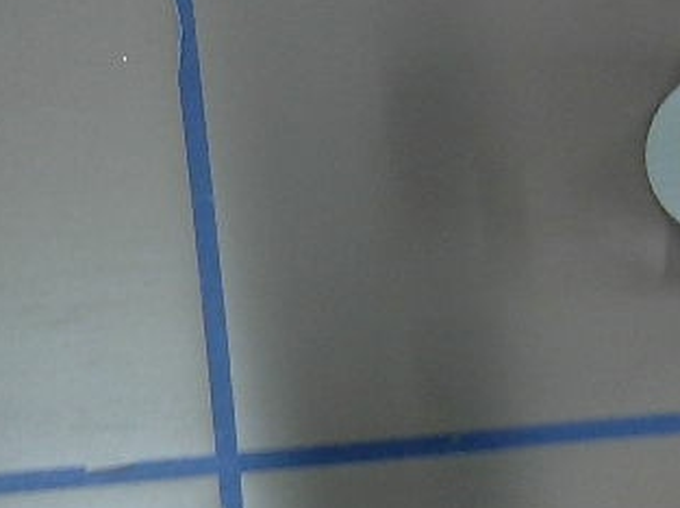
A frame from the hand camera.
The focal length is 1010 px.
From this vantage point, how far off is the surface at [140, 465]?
approximately 0.443 m
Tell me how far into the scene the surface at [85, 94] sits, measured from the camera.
approximately 0.436 m
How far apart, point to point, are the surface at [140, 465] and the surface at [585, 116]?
approximately 0.250 m
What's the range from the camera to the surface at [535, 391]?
approximately 0.454 m
